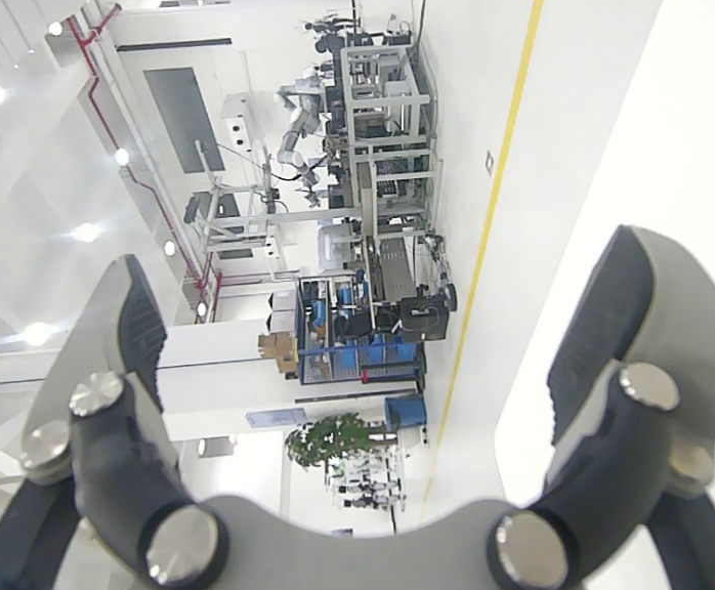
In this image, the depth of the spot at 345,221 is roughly 5.19 meters.
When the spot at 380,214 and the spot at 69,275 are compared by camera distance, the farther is the spot at 69,275.
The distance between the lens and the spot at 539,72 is 2.00 meters.
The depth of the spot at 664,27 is 0.29 meters.
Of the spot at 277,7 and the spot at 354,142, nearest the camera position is the spot at 354,142.
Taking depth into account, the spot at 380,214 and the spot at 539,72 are 2.92 meters apart.
